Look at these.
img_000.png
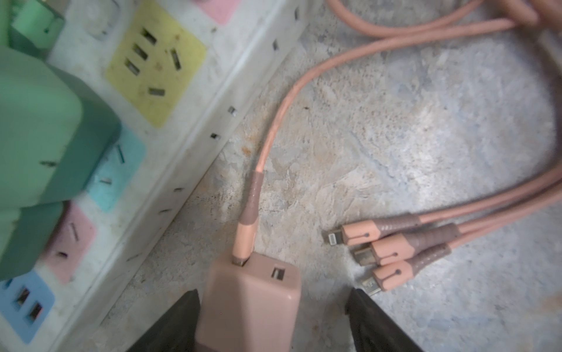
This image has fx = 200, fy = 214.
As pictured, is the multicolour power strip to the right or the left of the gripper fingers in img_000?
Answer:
Left.
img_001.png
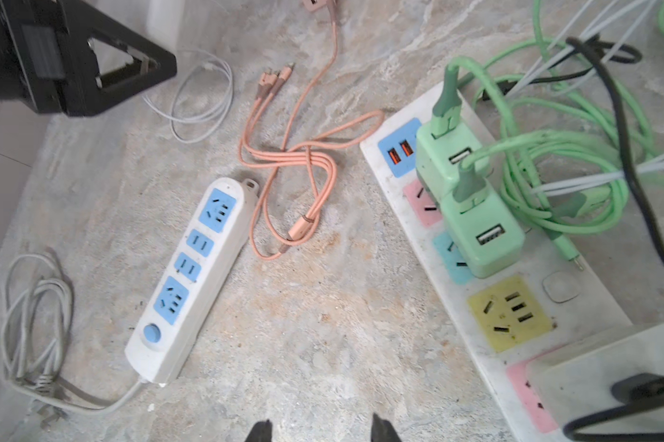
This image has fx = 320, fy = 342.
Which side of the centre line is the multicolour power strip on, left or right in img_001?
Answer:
Right.
